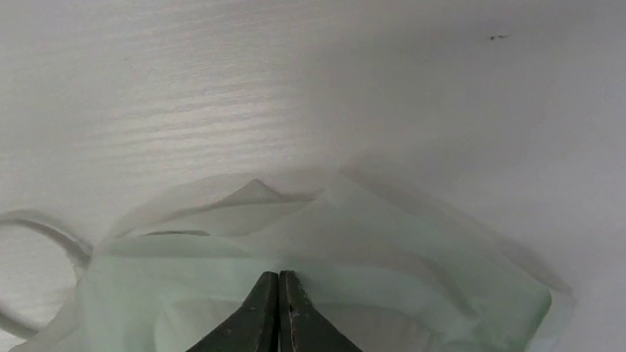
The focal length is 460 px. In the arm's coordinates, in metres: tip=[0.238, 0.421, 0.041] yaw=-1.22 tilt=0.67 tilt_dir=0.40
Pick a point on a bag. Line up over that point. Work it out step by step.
Bag: pixel (401, 277)
Where the gripper would land: (281, 260)
Error right in the image ≈ 0.042 m
Error up in the image ≈ -0.002 m
Image right, in the arm's axes = (cos(yaw), sin(yaw)) = (cos(-1.22), sin(-1.22)) = (0.344, -0.939)
Image up, in the arm's axes = (-sin(yaw), cos(yaw)) = (0.939, 0.344)
Move = error right * image right + error up * image up = 0.042 * (0.344, -0.939) + (-0.002) * (0.939, 0.344) = (0.013, -0.040) m
New position = tip + move = (0.238, 0.421) + (0.013, -0.040) = (0.251, 0.381) m
Distance to move = sqrt(0.013^2 + (-0.040)^2) = 0.042 m
Lined up before moving (within 0.02 m)? 0.042 >= 0.02, so no
